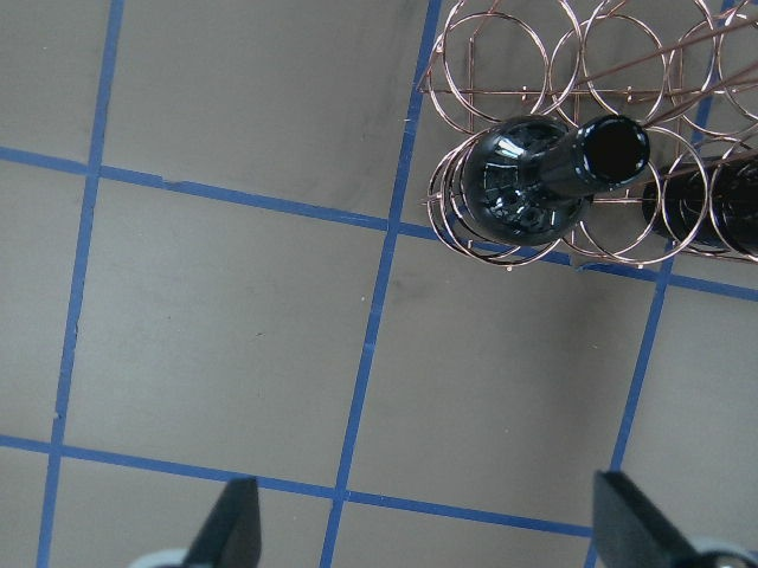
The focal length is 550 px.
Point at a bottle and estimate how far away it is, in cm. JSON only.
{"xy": [533, 174], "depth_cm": 26.3}
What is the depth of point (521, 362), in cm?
47.3
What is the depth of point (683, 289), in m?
0.471
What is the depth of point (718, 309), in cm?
47.5
